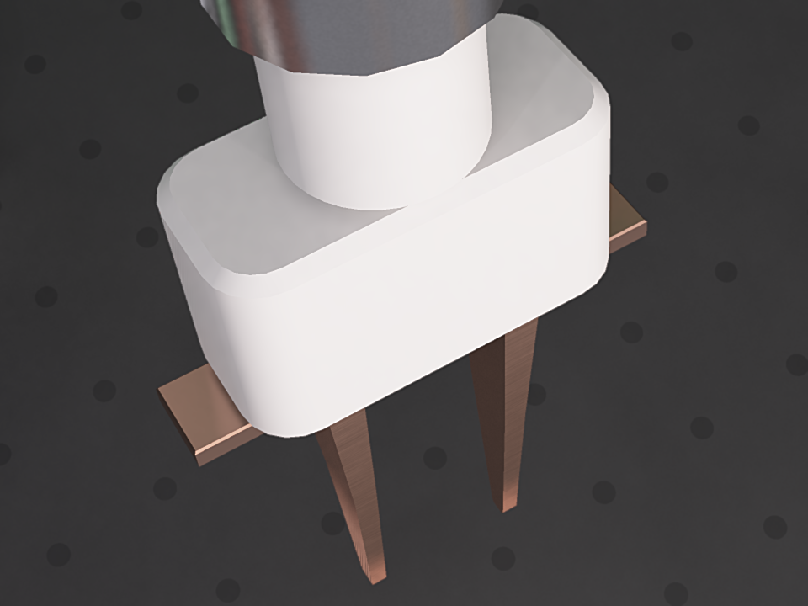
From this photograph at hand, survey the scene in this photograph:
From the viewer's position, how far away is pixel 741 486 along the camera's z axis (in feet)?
2.180

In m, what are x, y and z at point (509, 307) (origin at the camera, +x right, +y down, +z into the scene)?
(0.024, 0.001, 0.383)

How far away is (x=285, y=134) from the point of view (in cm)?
33.4

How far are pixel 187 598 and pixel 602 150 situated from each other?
1.139ft

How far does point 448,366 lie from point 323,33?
0.396 m

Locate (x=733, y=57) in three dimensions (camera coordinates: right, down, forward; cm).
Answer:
(14.3, -10.7, 72.8)

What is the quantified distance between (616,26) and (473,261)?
394mm

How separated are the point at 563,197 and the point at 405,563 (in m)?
0.318

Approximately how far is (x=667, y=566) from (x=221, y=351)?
1.100ft

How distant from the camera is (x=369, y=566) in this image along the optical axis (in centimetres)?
47.1

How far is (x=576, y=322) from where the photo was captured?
2.255ft

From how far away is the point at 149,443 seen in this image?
2.200 ft

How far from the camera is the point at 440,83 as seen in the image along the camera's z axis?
31.9 centimetres

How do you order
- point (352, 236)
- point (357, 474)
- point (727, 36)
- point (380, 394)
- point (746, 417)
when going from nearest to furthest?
point (352, 236), point (380, 394), point (357, 474), point (746, 417), point (727, 36)

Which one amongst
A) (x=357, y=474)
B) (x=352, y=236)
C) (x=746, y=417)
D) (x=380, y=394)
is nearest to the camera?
(x=352, y=236)

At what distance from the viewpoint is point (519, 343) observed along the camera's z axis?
0.419 m

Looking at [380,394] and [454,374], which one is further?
[454,374]

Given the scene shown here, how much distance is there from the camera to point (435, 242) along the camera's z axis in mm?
352

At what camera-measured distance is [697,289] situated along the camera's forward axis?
2.271 ft

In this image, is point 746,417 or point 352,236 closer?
point 352,236

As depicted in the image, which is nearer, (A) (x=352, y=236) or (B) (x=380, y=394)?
(A) (x=352, y=236)

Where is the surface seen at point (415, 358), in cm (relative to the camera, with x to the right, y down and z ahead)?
(0.3, 1.2, 37.7)
